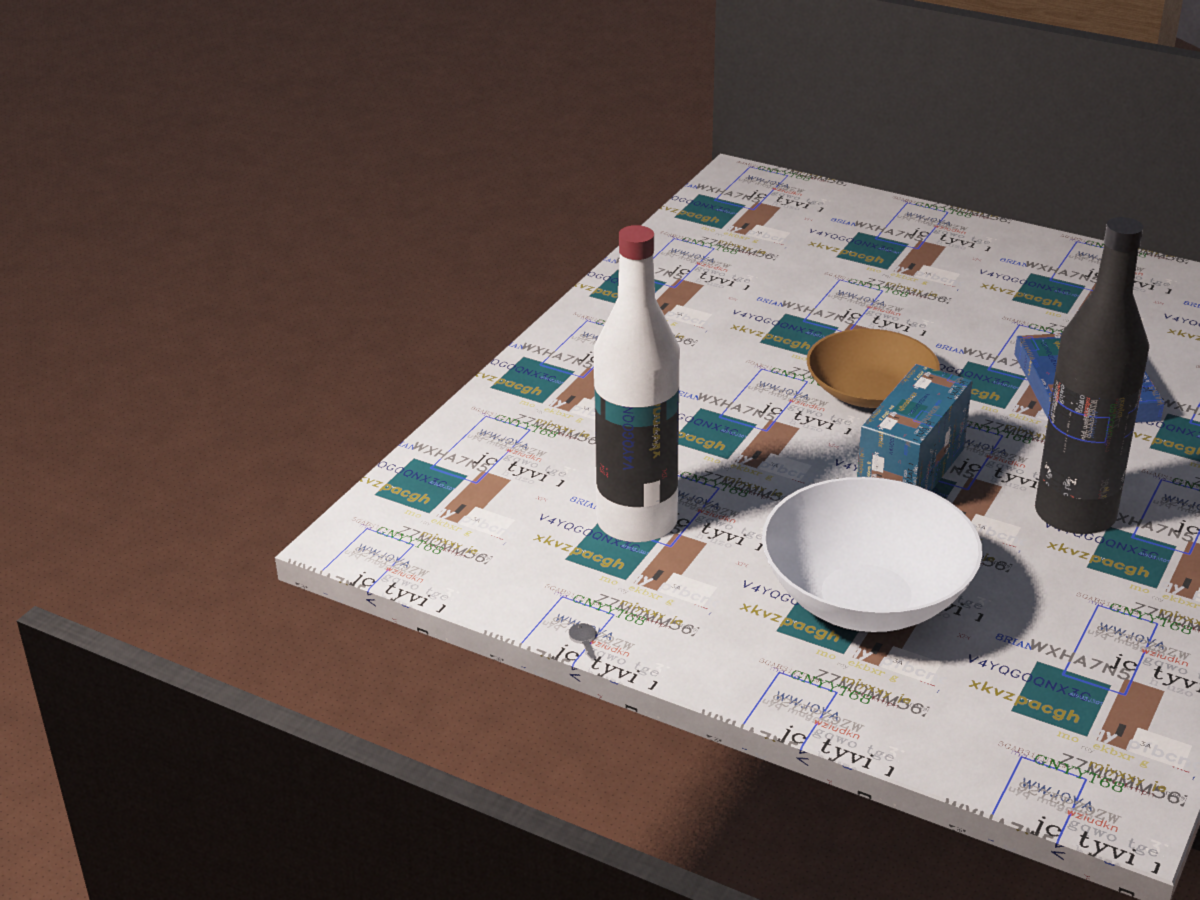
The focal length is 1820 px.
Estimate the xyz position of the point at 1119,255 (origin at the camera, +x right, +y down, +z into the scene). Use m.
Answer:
(0.439, -0.164, 1.538)

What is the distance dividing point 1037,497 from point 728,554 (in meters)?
0.299

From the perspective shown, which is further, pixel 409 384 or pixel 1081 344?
pixel 409 384

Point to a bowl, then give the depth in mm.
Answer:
(866,363), 1912 mm

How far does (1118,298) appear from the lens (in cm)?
156.0

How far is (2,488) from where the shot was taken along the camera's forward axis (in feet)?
10.768

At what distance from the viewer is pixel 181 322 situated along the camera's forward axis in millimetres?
3745

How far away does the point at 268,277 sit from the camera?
3.892m

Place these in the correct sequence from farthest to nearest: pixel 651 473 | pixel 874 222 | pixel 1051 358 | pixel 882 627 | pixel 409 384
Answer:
pixel 409 384, pixel 874 222, pixel 1051 358, pixel 651 473, pixel 882 627

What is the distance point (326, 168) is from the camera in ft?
14.144

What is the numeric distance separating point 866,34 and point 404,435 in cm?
150.2

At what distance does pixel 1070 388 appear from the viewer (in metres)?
1.605

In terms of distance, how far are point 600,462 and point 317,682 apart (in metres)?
1.326

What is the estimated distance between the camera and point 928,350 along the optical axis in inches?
74.12

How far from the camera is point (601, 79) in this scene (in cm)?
470.7

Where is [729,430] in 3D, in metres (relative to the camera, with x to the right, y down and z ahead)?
(0.130, -0.020, 1.825)

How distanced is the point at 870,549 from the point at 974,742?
0.244 m

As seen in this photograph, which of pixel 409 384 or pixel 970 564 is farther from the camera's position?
pixel 409 384
